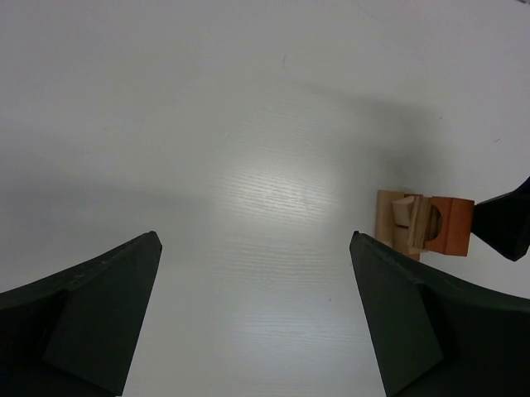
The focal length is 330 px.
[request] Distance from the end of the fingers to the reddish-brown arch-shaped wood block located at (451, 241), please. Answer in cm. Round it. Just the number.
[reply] 27
